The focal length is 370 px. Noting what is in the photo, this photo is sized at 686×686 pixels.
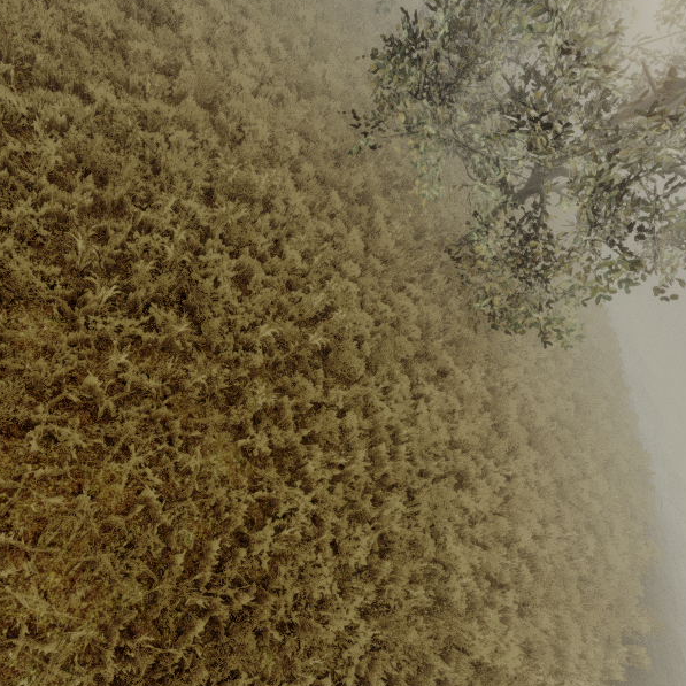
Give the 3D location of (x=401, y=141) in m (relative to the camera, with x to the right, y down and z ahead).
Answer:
(2.02, -6.98, 12.99)

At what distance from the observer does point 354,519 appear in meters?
5.78

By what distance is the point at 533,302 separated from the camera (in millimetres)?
7926

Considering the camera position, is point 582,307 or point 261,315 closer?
point 261,315

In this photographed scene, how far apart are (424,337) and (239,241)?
5.02 metres

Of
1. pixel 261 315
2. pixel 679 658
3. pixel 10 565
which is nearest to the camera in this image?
pixel 10 565

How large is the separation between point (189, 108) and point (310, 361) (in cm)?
483

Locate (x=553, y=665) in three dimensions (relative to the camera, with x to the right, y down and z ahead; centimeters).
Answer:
(385, 593, 671)

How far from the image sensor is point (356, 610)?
4918mm

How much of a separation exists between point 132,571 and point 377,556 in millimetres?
3351

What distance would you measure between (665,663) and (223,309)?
15.4 metres

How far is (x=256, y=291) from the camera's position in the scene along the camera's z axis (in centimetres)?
604

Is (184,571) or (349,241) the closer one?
(184,571)

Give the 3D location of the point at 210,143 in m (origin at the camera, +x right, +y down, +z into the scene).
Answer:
(-2.45, -3.69, 6.82)

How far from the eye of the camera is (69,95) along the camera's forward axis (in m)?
5.30

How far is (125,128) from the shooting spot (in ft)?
17.4

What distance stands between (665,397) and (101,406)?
3484 centimetres

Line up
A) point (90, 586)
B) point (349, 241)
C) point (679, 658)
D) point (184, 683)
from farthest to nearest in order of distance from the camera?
1. point (679, 658)
2. point (349, 241)
3. point (184, 683)
4. point (90, 586)

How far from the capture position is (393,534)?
589 centimetres

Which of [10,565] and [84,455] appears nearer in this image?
[10,565]

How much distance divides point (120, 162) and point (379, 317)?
5434 millimetres

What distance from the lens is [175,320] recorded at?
4.67m

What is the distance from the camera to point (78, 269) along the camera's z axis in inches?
186
